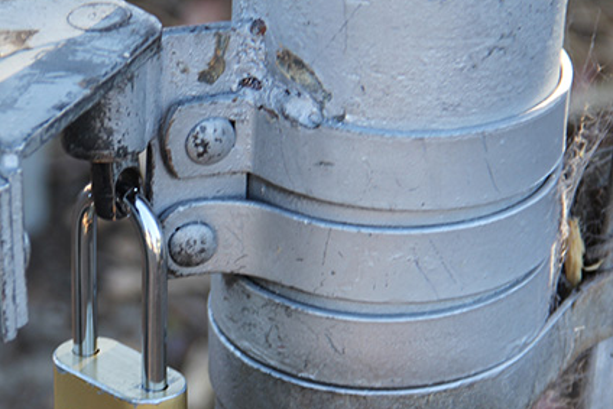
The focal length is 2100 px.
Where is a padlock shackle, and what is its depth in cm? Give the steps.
Location: (149, 283)
Endpoints: (90, 185), (145, 389)
Size in pixels = sqrt((145 - 90)**2 + (389 - 185)**2) = 211 px
Real size ~ 6.6 cm
Distance from the camera = focal length * real size / size in pixels = 2100 * 6.6 / 211 = 65.7 cm
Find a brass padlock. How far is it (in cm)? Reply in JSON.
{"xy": [123, 382], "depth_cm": 67.7}
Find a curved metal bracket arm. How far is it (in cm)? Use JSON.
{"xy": [440, 401], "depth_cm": 64.6}
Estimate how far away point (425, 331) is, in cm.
63.5
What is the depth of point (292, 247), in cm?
63.7
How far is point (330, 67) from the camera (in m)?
0.62
